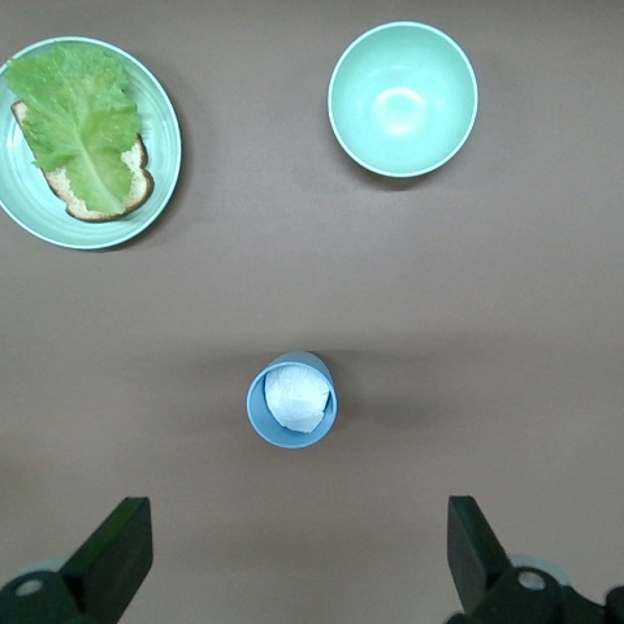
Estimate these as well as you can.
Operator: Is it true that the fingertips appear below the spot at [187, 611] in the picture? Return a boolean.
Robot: False.
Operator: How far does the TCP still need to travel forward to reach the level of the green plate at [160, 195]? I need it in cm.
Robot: About 35.5 centimetres.
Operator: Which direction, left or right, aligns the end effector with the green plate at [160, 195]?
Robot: Left.
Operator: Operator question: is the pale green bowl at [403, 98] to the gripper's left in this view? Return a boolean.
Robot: False
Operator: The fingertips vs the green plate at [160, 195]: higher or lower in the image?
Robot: Lower.
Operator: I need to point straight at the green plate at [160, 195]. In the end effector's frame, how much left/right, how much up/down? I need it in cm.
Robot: 16.4 centimetres to the left, then 15.4 centimetres up.
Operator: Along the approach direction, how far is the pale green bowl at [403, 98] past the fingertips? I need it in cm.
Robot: About 35.1 centimetres.
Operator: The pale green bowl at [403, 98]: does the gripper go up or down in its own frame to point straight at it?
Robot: Up.
